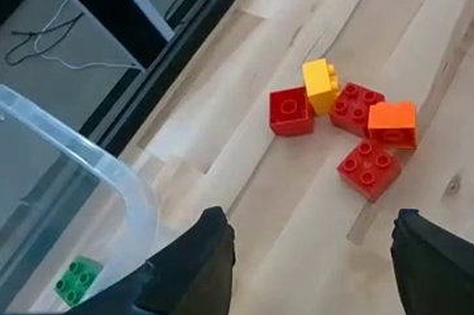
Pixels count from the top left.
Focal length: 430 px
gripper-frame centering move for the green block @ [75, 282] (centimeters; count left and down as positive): (16.7, 15.3)
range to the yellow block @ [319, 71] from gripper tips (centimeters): 23.9
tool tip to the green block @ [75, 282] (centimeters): 28.9
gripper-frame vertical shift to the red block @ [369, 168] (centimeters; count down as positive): 5.6
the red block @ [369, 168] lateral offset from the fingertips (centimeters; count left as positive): -5.5
